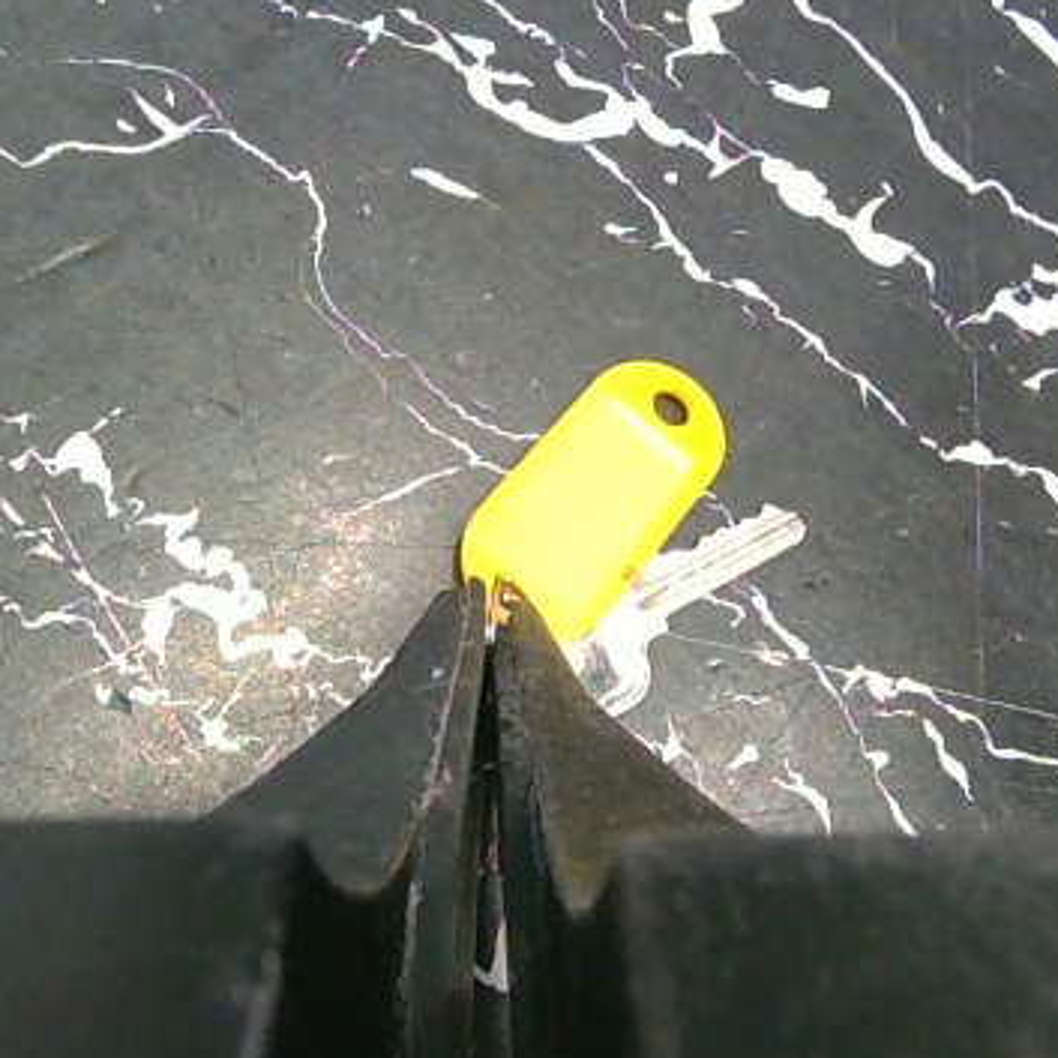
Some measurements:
[request] Could you tell me whether the yellow-headed key at [615, 475] would fit into a gap 0.41 in wide? True or false?
[reply] false
